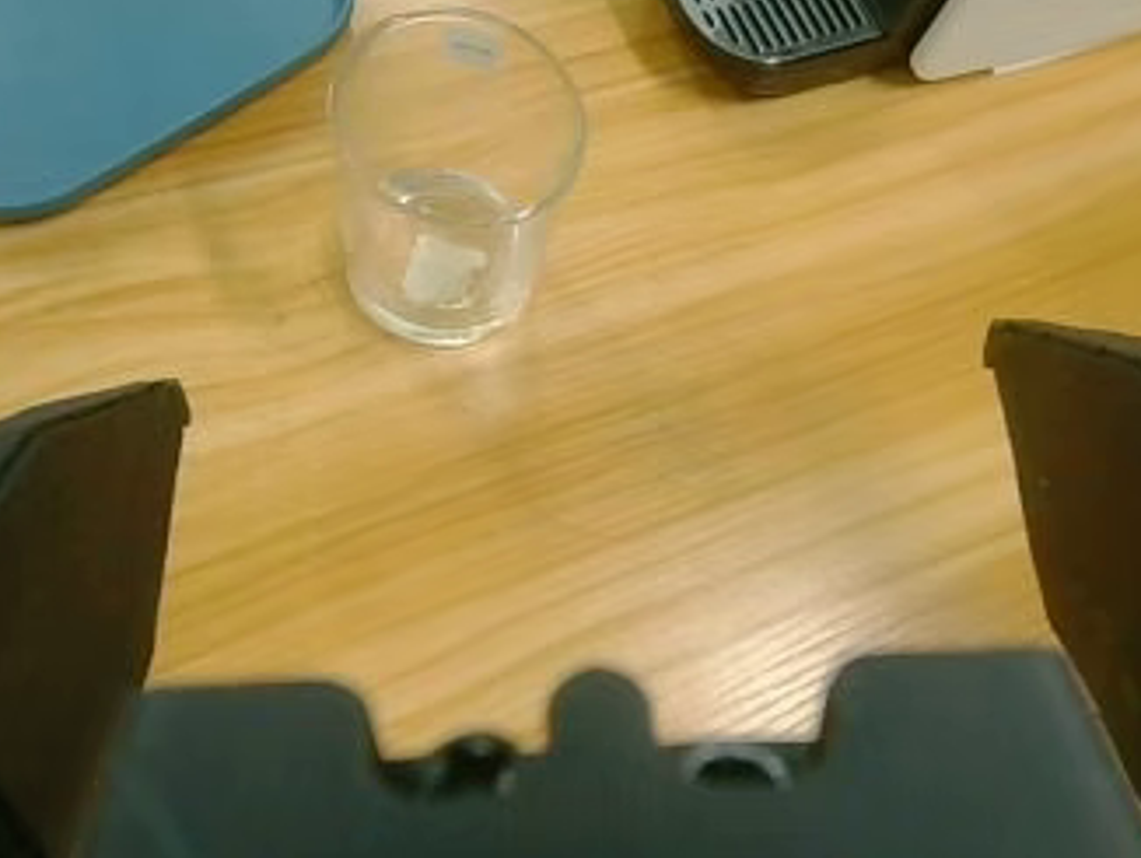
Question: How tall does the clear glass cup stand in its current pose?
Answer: Its top is 2.8 inches up.

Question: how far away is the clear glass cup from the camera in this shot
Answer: Somewhere near 14.5 inches.

